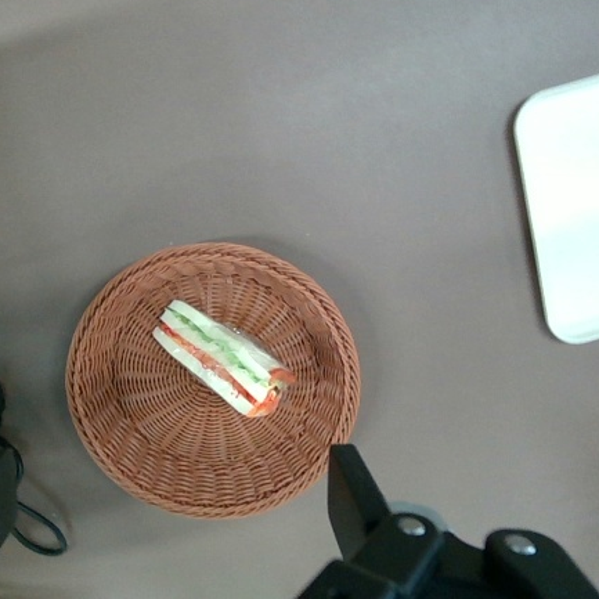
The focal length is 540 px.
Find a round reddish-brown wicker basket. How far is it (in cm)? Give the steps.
Location: (134, 448)
Opposite edges: (133, 492), (292, 266)
Apparent size = √((292 − 133)² + (492 − 266)²) = 276 px
True size ≈ 28.6 cm
Depth = focal length × true size / apparent size = 540 × 28.6 / 276 = 56.0 cm
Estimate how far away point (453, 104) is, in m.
0.529
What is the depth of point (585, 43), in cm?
51.7
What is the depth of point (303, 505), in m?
0.617
